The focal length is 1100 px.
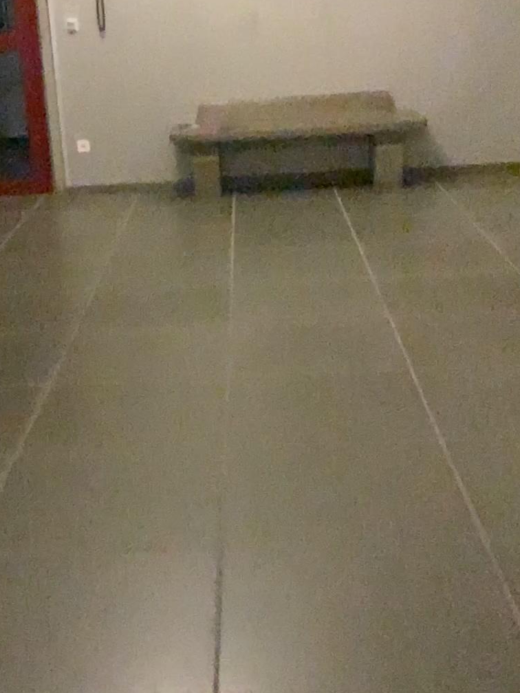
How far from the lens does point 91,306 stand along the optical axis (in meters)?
4.94

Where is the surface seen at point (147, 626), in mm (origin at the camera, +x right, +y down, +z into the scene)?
(-259, 649, 2513)

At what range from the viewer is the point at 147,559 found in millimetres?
2816

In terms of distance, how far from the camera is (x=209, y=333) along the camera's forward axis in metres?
4.57

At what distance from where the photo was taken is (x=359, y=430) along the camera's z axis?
3.59 m

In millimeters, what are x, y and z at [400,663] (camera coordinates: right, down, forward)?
(301, 678, 2354)

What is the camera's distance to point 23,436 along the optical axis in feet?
11.9

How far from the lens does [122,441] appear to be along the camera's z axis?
3549 mm

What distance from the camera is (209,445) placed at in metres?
3.50

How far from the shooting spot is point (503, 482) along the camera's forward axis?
10.5 feet

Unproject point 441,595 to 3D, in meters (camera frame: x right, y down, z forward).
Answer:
(0.43, 0.59, 2.61)

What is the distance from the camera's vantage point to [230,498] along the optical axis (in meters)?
3.14
